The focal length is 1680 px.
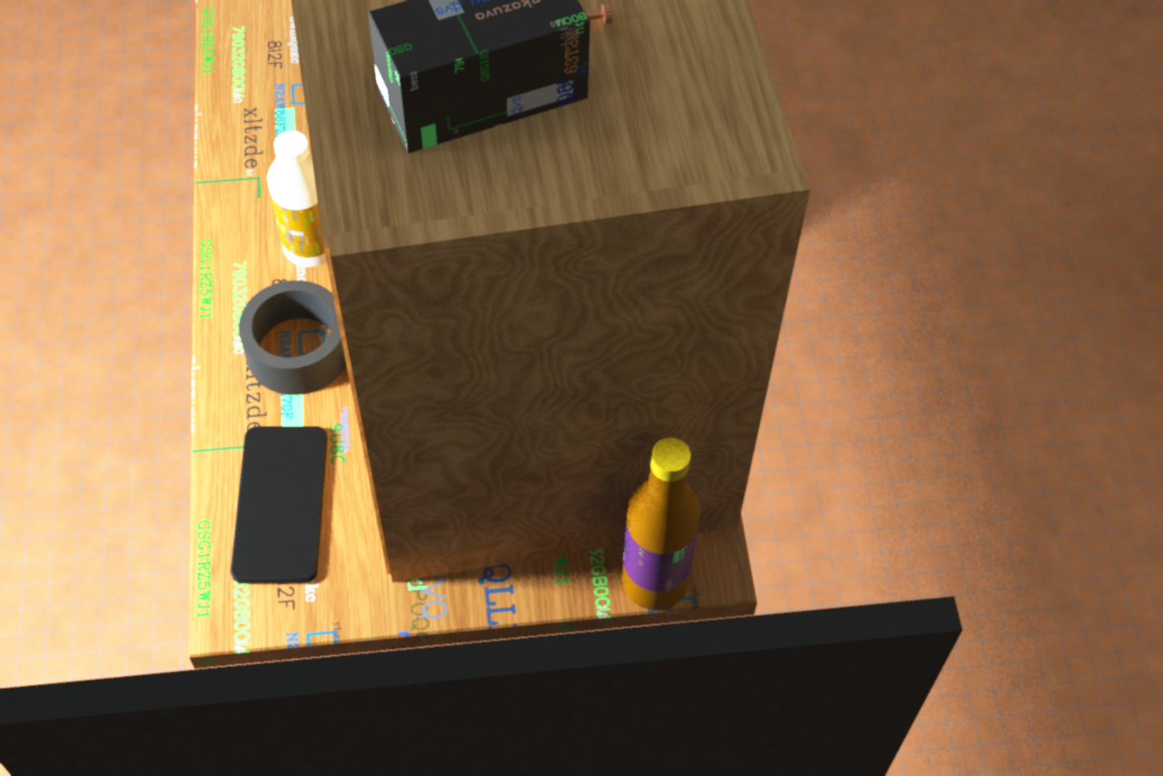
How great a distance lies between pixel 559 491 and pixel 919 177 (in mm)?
1651

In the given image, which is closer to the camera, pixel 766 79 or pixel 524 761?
pixel 524 761

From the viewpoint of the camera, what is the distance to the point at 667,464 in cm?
130.2

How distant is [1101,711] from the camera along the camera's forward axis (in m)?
2.383

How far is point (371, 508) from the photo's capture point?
1537 mm

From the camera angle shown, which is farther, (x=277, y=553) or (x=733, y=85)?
(x=277, y=553)

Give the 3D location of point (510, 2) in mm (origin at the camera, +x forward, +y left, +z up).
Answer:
(1090, 46, 251)

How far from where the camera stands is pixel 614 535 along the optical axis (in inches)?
59.12

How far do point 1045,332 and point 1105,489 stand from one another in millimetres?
292

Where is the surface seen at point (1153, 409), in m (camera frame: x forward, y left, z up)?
(2.646, -0.903, -0.034)

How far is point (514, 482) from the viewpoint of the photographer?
1380 millimetres

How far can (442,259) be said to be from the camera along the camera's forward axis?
110.0cm

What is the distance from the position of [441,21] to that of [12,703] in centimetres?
49.6

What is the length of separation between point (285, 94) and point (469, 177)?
29.33 inches

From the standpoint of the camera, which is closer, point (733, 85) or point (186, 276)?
point (733, 85)

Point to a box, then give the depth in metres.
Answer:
(476, 64), 1.073 metres

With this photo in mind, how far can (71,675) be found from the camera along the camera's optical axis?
2386 mm

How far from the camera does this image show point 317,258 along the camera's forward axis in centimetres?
166.7
